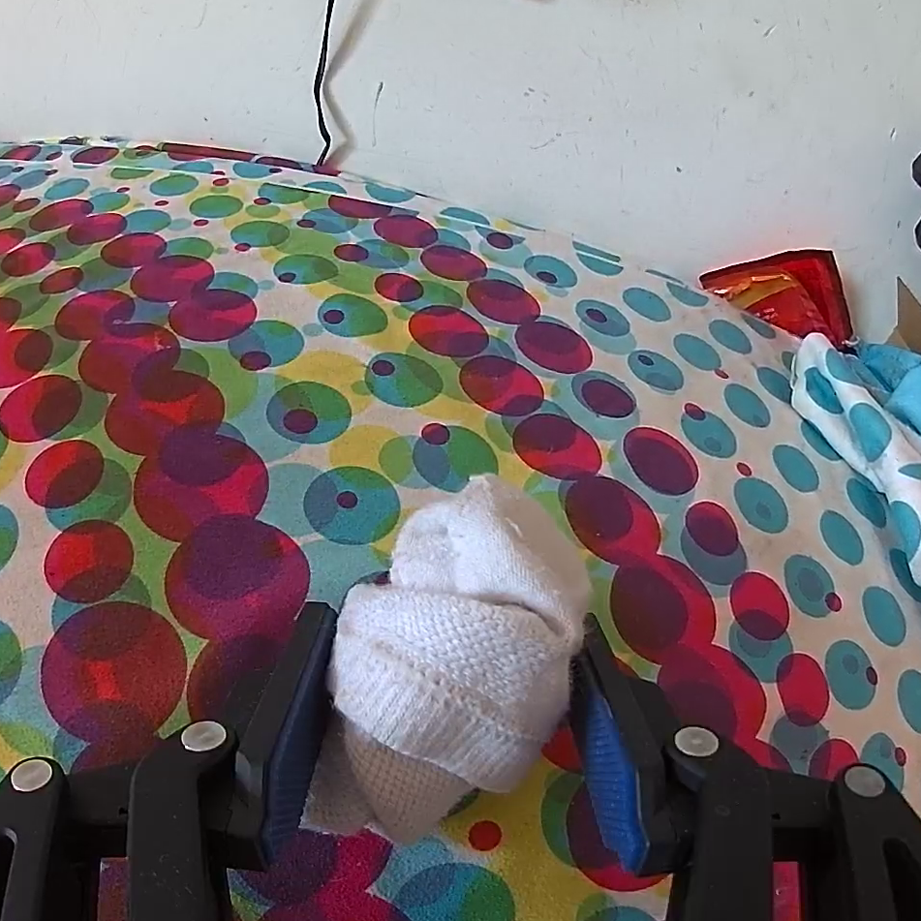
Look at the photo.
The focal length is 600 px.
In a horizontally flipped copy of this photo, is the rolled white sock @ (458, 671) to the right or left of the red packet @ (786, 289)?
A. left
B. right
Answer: B.
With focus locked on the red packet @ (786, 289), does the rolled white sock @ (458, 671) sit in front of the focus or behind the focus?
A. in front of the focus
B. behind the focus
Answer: A.
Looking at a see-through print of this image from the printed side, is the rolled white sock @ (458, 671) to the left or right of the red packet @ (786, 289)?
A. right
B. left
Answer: B.
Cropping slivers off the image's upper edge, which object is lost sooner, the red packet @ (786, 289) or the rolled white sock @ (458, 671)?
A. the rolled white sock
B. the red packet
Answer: B.
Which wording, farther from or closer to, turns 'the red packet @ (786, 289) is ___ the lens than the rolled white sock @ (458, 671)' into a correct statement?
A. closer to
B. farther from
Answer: B.
